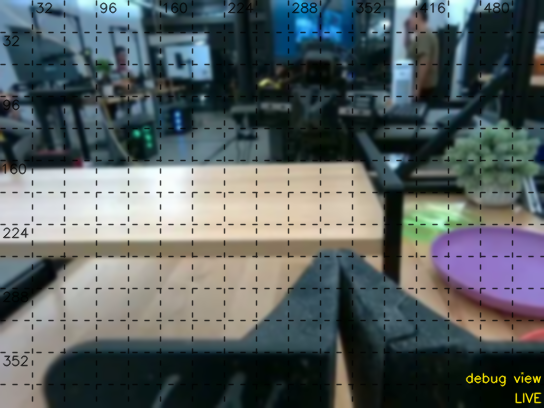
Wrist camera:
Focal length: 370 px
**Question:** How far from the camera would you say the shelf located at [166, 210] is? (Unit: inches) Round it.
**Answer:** 11

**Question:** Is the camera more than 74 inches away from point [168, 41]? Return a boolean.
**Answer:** True

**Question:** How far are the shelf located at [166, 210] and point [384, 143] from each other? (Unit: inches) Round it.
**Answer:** 34

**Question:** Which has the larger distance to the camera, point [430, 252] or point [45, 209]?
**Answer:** point [430, 252]

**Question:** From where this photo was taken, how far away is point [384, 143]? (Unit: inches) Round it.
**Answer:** 40

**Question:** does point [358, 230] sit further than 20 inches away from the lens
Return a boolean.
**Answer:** False

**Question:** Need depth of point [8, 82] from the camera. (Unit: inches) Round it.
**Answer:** 156

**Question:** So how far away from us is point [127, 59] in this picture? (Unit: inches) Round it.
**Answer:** 174

